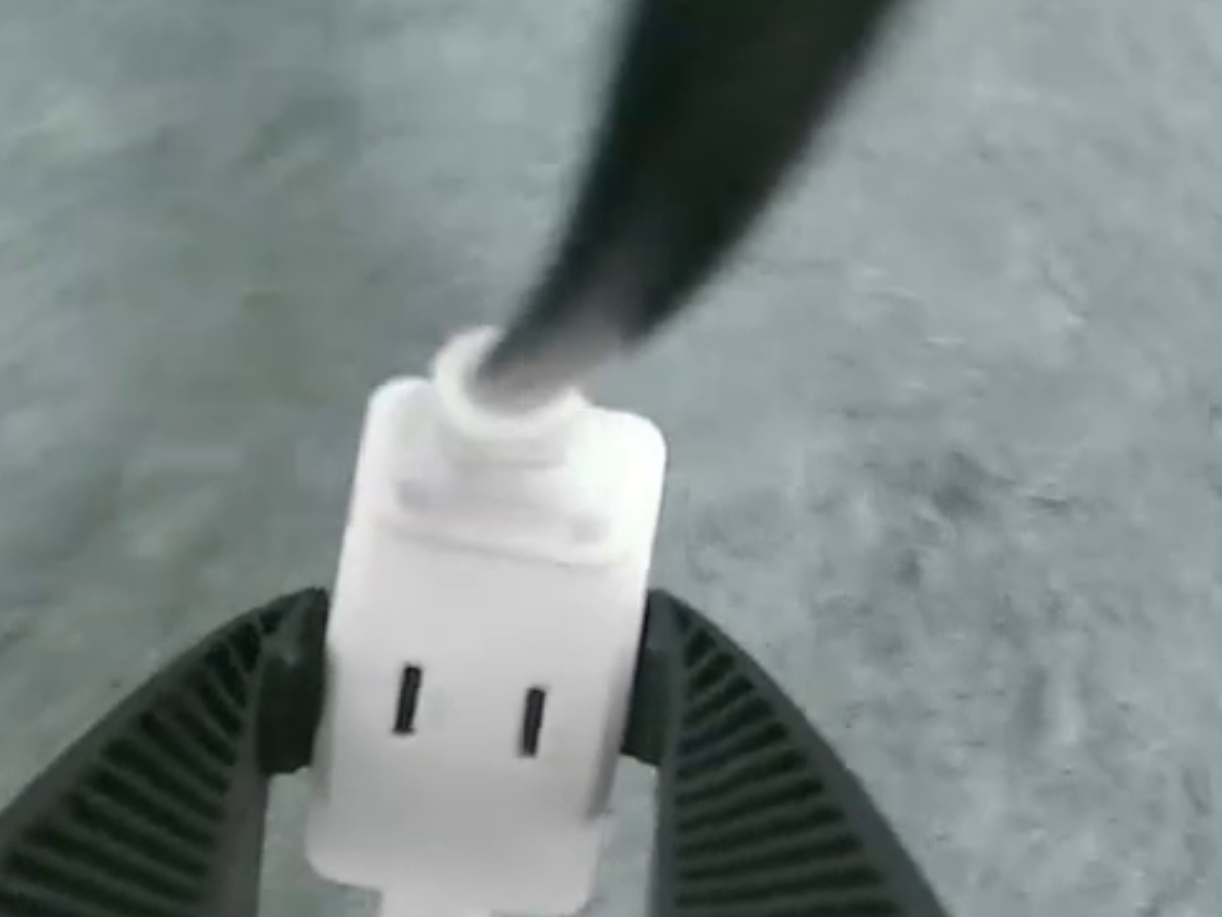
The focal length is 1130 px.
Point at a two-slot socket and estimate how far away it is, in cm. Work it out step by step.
Location: (482, 676)
Edges: (329, 623), (632, 678)
Apparent span = sqrt((632 - 329)**2 + (678 - 623)**2) = 308 px
Actual span ~ 3.3 cm
Distance = focal length * actual span / apparent span = 1130 * 3.3 / 308 = 12.1 cm
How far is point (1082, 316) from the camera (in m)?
0.219
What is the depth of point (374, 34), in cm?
19.7
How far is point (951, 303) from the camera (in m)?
0.213
